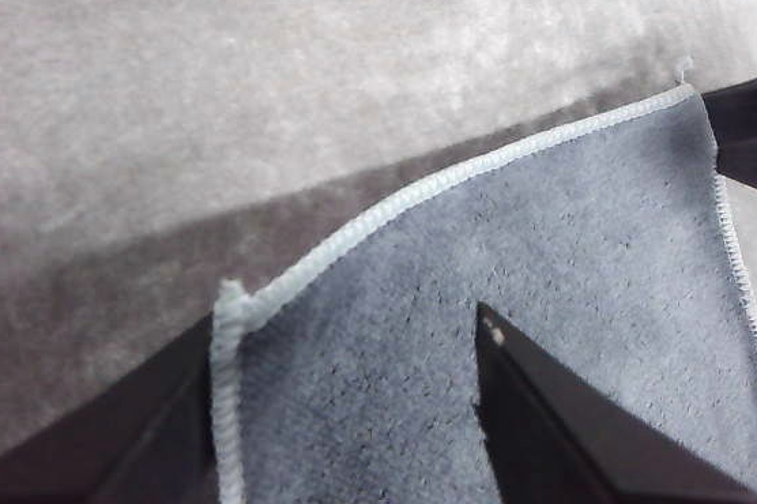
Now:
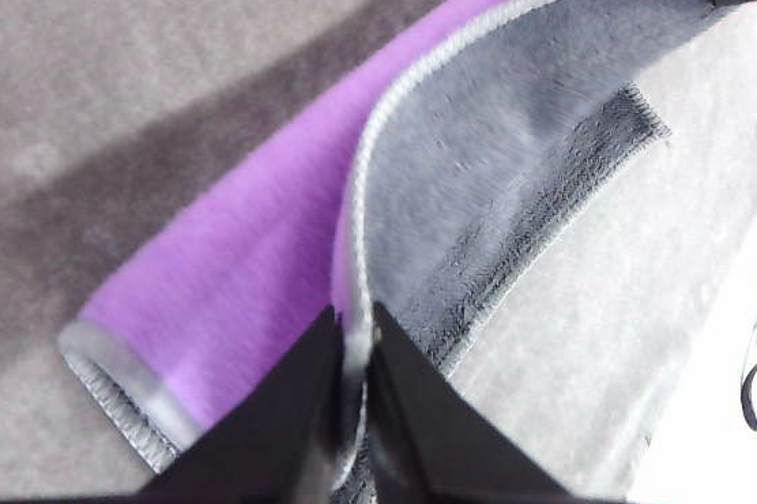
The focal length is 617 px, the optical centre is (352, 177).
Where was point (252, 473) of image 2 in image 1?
on the gripper
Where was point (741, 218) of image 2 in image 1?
out of view
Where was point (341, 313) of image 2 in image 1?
on the gripper
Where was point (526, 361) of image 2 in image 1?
out of view
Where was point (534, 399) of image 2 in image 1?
out of view
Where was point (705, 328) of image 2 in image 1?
out of view
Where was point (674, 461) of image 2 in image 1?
out of view
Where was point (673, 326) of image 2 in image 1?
out of view
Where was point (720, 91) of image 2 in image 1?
out of view
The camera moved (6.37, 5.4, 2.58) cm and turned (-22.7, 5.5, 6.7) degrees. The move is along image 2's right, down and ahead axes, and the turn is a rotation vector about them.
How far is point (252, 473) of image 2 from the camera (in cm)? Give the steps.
In image 1: it moves with the camera, so can't triangulate
Estimated depth ≈ 7.2 cm
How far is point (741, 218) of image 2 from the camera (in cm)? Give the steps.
In image 1: out of view, so can't triangulate
Estimated depth ≈ 42.4 cm
